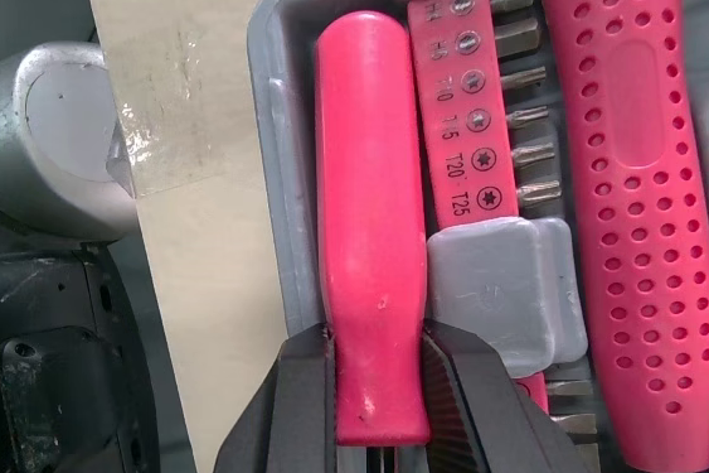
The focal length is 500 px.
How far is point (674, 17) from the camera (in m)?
0.085
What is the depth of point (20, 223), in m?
0.229
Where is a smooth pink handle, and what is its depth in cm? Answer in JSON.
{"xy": [372, 254], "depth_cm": 8.9}
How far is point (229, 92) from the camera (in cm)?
13.0
